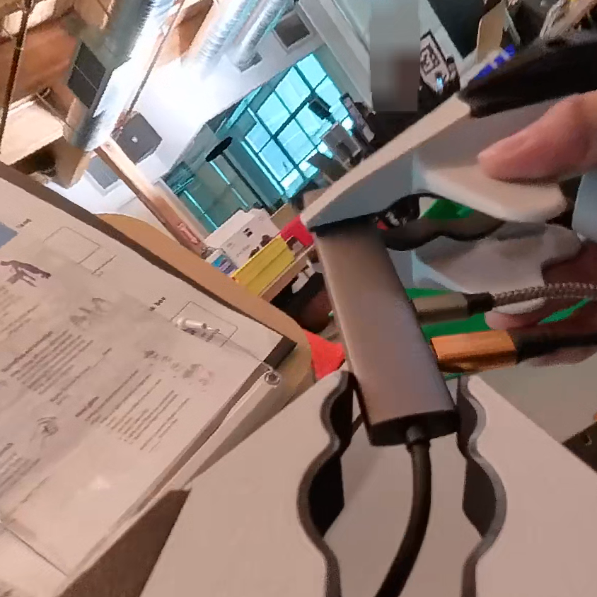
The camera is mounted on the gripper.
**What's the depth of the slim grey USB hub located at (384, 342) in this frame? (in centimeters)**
About 14.5 centimeters from the camera.

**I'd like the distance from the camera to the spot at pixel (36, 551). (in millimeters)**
Close to 354 millimeters.

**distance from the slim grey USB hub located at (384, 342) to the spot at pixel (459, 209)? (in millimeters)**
Somewhere around 506 millimeters.

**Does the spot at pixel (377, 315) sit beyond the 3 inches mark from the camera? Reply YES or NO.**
YES

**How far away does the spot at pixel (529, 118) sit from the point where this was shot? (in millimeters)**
It's roughly 198 millimeters from the lens.

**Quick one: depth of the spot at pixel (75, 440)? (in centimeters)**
The spot at pixel (75, 440) sits about 41.1 centimeters away.

